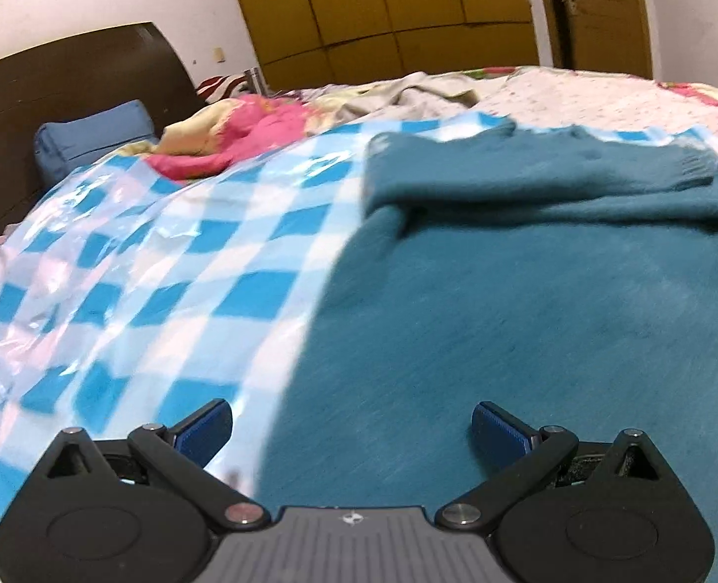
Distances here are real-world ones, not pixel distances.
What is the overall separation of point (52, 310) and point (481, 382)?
1.471 ft

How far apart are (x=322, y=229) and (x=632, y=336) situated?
0.843ft

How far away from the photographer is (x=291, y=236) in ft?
1.07

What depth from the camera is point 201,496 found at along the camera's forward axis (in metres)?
0.06

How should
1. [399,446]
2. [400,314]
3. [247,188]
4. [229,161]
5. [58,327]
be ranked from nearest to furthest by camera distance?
[399,446] < [400,314] < [58,327] < [247,188] < [229,161]

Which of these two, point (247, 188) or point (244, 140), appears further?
point (244, 140)

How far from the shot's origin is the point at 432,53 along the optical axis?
172.4 cm

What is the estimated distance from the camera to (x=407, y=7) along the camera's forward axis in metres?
1.56

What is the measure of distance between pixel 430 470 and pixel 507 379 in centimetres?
5.5

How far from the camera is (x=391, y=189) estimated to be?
26.3 centimetres

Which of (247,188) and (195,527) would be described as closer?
(195,527)

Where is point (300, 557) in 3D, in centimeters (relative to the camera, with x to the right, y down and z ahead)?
(-0.9, 4.1, 4.6)

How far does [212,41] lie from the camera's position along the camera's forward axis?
1.43 metres

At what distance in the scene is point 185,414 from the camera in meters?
0.19

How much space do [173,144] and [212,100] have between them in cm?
78.4

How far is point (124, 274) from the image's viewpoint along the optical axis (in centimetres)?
33.7

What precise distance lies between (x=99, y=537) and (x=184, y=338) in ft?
0.72

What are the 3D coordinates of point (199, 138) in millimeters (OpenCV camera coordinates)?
(-315, -313, 647)

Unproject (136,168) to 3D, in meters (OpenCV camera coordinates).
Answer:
(-0.373, -0.216, 0.521)

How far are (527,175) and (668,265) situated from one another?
0.401ft

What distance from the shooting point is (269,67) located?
1.88m

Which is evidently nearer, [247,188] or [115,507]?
[115,507]

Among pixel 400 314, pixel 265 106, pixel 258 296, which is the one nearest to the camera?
pixel 400 314
